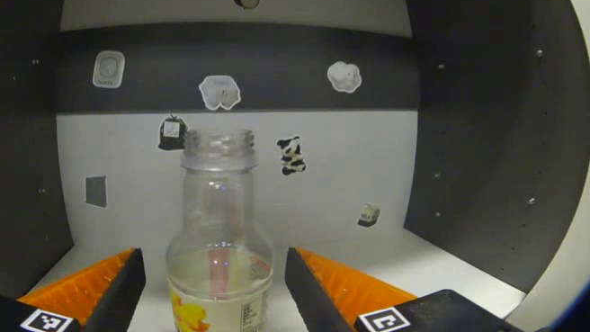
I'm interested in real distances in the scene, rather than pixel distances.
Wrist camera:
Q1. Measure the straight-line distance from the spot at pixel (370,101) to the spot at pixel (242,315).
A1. 311mm

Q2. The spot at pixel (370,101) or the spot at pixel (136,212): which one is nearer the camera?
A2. the spot at pixel (136,212)

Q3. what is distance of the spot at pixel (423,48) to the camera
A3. 349mm

